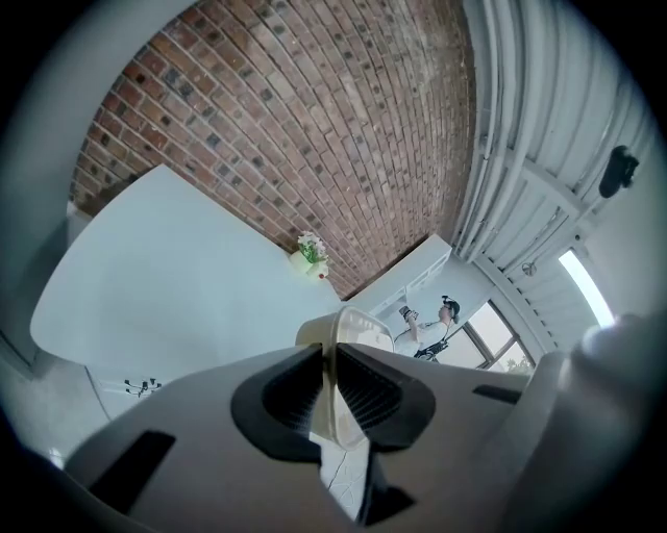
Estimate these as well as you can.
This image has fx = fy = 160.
- farther from camera (pixel (459,249) vs pixel (386,302)): pixel (459,249)
- camera-to-pixel (397,279) distance: 56.9 inches
- depth diff pixel (261,224) - pixel (202,218): 11.2 inches
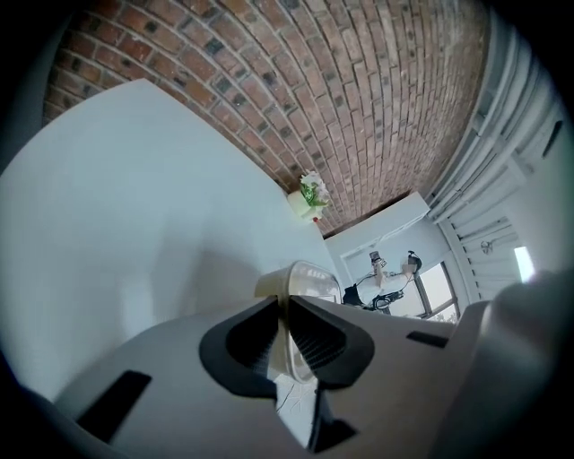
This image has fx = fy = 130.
- farther from camera (pixel (165,176) vs pixel (385,253)): pixel (385,253)
- camera-to-pixel (404,203) distance: 43.6 inches
- depth diff pixel (211,136) - pixel (211,240): 4.3 inches
